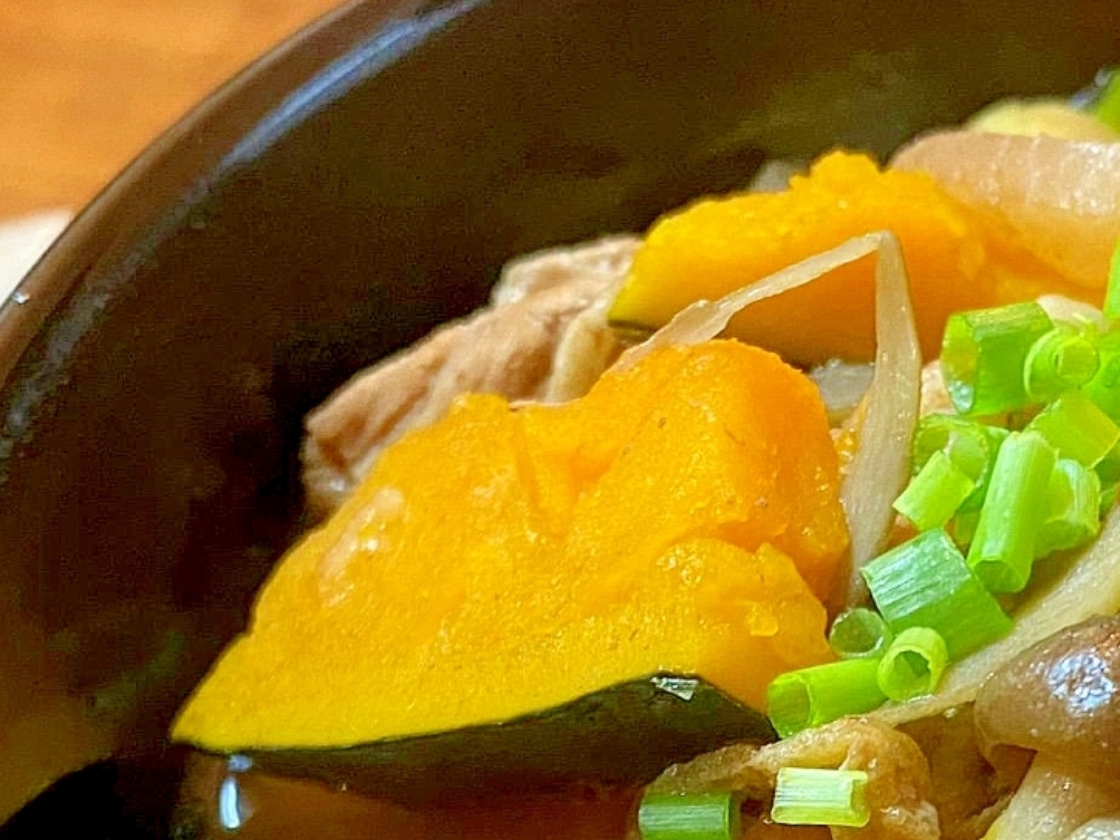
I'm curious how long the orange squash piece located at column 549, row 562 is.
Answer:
Roughly 0.045 m
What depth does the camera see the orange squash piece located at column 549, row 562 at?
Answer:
Roughly 0.181 m
